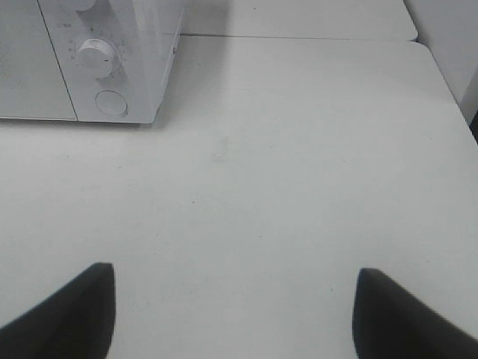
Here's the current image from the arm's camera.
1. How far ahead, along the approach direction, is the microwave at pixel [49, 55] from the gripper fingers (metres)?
~0.384 metres
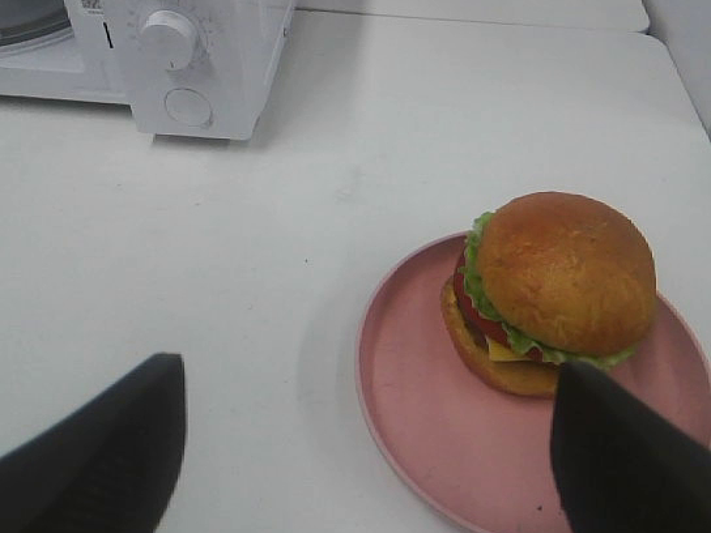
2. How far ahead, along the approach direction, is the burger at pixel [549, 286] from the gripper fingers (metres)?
~0.202 metres
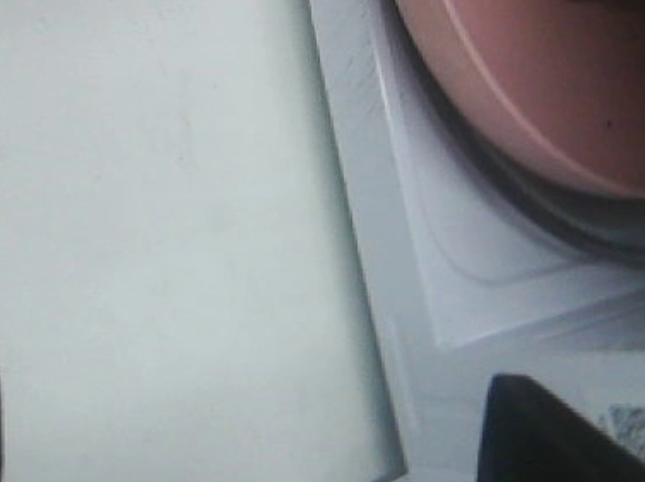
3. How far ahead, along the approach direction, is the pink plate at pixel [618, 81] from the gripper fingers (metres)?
~0.213 metres
